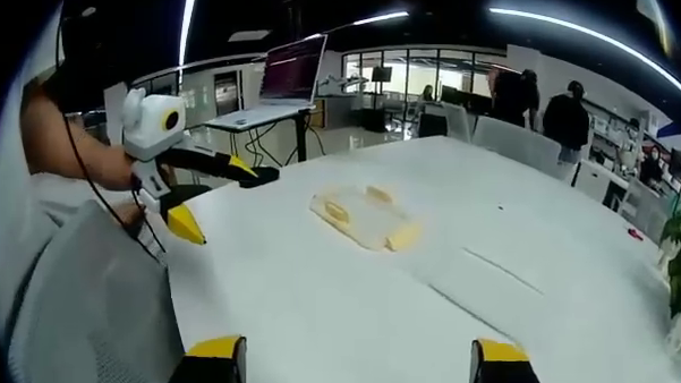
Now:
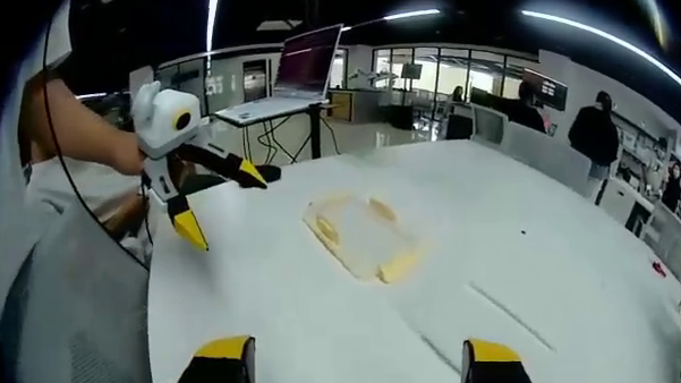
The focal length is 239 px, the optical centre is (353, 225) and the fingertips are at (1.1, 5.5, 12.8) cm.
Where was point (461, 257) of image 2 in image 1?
[453, 229]
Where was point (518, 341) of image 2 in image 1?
[514, 290]
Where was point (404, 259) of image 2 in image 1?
[405, 232]
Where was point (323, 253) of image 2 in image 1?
[333, 233]
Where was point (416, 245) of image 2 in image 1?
[413, 221]
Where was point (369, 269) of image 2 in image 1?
[378, 241]
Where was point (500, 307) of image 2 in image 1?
[494, 265]
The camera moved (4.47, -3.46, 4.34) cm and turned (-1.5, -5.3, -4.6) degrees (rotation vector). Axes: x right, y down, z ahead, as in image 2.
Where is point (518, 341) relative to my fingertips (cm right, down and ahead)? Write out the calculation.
Same point in image 1: (514, 290)
Lens distortion: too large to triangulate
Depth ~ 19.6 cm
Right of the camera ~ 18.3 cm
Down from the camera ~ 12.9 cm
Offset = (right, down, depth) - fingertips = (18.3, 12.9, 19.6) - (1.1, 5.5, 12.8) = (17.2, 7.4, 6.8) cm
Between the fingers? no
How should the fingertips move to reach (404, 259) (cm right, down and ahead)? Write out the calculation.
Same point in image 1: (405, 232)
Lens distortion: small
Corrected for the turn = (405, 232) rotated by (1.5, 5.3, 4.6) degrees = (428, 231)
Disparity in y = 231 - 259 = -28 px
Pixels from centre = 231 - 225 = 6 px
Depth = (focal length * move down - pixels from centre * move ahead) / disparity = (239 * (-3.46) - 6 * 4.34) / (-28) = (-826.94 - 26.04) / (-28) = -852.98 / (-28) = 30.5 cm
Right of the camera ~ 6.7 cm
Down from the camera ~ 4.4 cm
Offset = (right, down, depth) - fingertips = (6.7, 4.4, 30.5) - (1.1, 5.5, 12.8) = (5.6, -1.1, 17.7) cm
Between the fingers? no
